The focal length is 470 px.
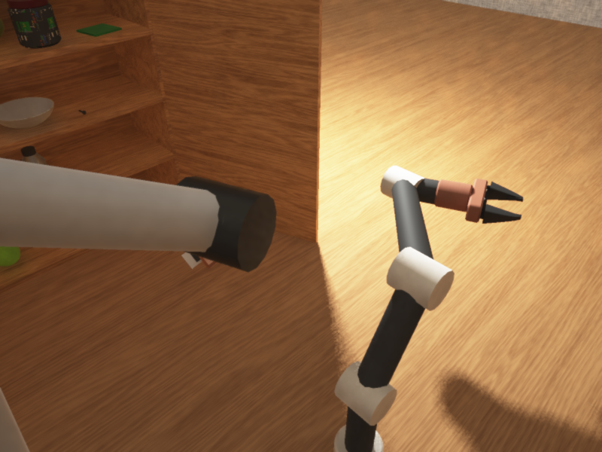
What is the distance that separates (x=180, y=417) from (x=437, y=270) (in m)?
0.58

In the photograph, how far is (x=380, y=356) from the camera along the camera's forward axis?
0.69m

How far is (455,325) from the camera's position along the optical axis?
1.08m

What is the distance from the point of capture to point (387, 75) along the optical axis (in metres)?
2.37

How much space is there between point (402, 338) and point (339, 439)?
0.895 ft

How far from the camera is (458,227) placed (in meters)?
1.37

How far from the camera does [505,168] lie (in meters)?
1.64

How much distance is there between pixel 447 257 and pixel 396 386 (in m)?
0.44

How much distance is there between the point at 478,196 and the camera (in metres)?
0.91

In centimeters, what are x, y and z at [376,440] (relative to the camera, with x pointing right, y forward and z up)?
(13.3, 82.6, -37.6)

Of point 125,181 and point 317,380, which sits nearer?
point 125,181

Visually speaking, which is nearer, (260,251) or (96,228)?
(96,228)

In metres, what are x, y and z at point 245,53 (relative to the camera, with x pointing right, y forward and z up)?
(-0.127, 1.076, 0.393)

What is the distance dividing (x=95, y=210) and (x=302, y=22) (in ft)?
2.41

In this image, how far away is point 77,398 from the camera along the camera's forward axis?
3.070 feet

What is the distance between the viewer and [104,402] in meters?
0.93

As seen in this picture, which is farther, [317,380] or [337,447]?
[317,380]

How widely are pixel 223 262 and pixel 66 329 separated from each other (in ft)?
2.46

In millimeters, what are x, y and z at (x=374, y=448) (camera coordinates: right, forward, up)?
(127, 814, -385)

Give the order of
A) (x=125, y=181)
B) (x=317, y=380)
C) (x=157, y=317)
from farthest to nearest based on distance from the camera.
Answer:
(x=157, y=317) > (x=317, y=380) > (x=125, y=181)

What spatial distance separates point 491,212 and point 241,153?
0.65 m

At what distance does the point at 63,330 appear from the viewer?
107.4 cm

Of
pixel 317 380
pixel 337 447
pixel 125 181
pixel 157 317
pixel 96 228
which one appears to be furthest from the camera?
pixel 157 317
